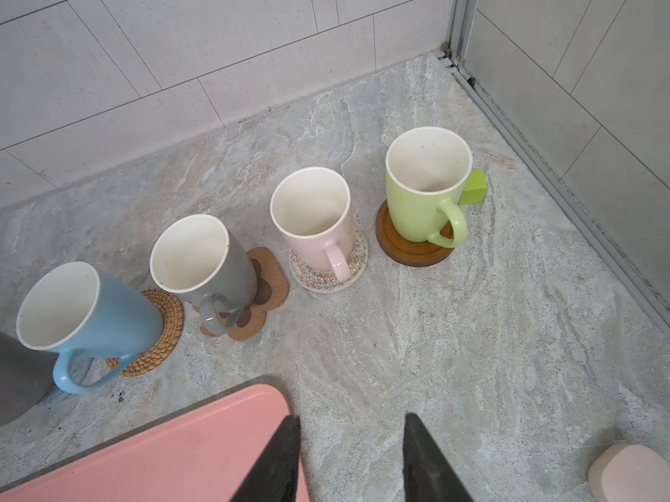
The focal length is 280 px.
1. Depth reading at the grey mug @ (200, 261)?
0.33 metres.
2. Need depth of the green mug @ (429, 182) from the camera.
0.34 metres.
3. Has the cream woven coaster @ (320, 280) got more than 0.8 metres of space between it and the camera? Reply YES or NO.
NO.
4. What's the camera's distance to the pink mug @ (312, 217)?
0.34 metres.
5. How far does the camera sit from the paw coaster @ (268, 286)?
0.37 metres.
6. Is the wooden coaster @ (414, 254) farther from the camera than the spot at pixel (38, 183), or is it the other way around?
The spot at pixel (38, 183).
